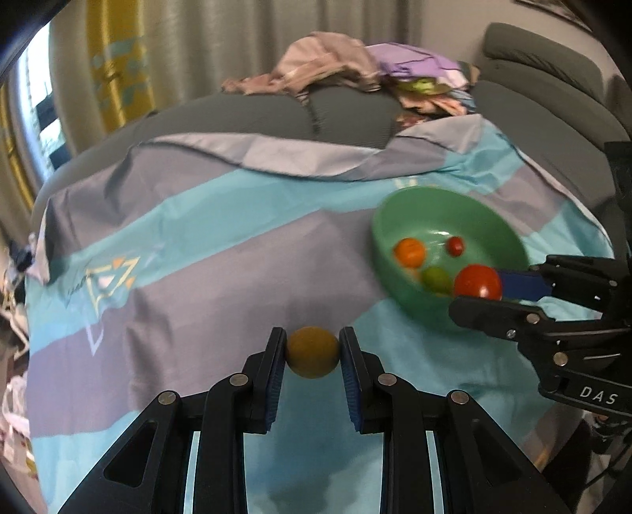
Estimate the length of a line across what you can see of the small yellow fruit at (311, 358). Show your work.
True size: about 2.4 cm
Edge pixels: (311, 379), (313, 326)
Size in the image = sqrt((313 - 311)^2 + (379 - 326)^2) = 53 px
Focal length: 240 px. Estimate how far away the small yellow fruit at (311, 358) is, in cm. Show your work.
Distance from the camera = focal length * true size / size in the image = 240 * 2.4 / 53 = 10.9 cm
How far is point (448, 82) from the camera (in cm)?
42.9
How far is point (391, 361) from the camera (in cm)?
20.7
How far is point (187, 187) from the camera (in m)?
0.422
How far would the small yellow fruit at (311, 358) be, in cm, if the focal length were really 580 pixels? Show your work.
Distance from the camera = focal length * true size / size in the image = 580 * 2.4 / 53 = 26.3 cm
